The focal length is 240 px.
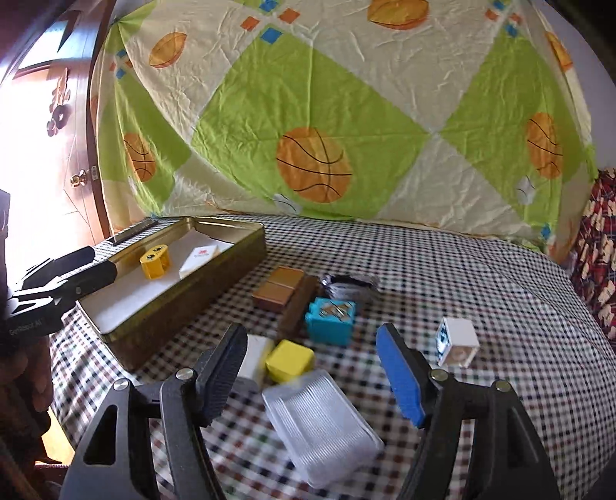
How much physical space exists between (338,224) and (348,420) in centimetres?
42.4

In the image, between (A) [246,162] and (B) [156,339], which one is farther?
(A) [246,162]

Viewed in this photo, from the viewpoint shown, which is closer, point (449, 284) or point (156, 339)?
point (156, 339)

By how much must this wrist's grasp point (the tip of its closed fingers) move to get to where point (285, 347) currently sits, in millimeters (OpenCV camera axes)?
(-22, 31, 54)

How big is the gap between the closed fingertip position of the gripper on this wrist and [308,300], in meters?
0.12

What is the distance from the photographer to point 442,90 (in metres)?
0.31

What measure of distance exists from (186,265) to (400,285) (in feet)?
0.95

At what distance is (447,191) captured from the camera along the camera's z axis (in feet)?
1.33

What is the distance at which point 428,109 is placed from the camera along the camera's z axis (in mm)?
336

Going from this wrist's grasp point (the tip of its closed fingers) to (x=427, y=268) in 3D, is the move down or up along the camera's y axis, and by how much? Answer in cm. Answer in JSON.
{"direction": "up", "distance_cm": 3.1}

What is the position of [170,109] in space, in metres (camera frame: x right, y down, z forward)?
(-0.352, -0.390, 0.421)

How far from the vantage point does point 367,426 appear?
4.91 inches

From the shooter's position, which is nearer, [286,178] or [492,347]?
[492,347]

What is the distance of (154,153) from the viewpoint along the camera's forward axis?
494 millimetres

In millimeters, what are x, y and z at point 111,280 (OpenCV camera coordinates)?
(-150, 12, 131)

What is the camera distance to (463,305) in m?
0.25

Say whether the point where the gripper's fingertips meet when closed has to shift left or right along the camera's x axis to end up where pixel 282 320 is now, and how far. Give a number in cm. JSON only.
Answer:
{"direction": "left", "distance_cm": 2.8}

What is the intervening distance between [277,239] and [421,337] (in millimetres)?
309

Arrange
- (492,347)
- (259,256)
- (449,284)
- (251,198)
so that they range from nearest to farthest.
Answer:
(492,347) < (449,284) < (259,256) < (251,198)

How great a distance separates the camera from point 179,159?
0.51m

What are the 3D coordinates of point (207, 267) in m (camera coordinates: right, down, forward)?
(-0.119, 0.003, 0.256)

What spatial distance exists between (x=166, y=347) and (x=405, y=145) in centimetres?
48.9

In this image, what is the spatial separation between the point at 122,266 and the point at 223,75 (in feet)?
1.44

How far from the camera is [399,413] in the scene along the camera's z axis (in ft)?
0.48

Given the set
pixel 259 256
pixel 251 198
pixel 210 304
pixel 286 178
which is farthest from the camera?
pixel 251 198

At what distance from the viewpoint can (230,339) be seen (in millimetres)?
95

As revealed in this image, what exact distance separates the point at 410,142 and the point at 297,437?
0.47m
